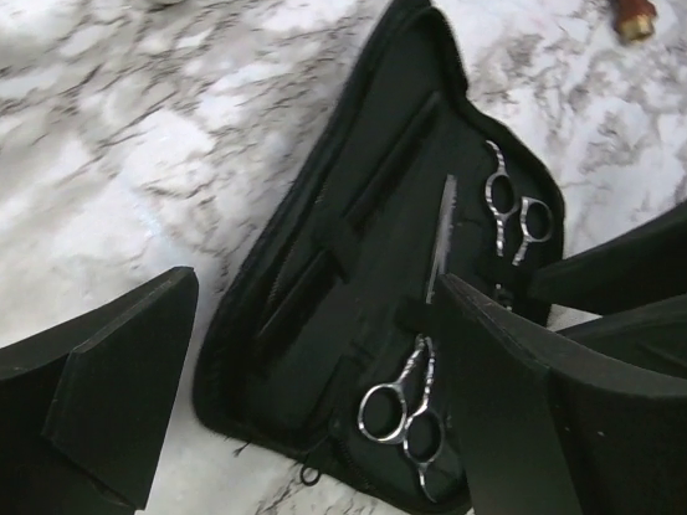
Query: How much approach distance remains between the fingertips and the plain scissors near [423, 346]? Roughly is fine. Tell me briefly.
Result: 29mm in the pointing direction.
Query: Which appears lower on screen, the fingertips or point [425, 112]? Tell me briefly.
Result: In the photo, the fingertips appear lower than point [425, 112].
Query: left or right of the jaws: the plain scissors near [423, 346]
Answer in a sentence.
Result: Pretty sure it's right.
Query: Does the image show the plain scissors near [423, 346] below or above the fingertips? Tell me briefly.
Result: In the image, the plain scissors near [423, 346] is below the fingertips.
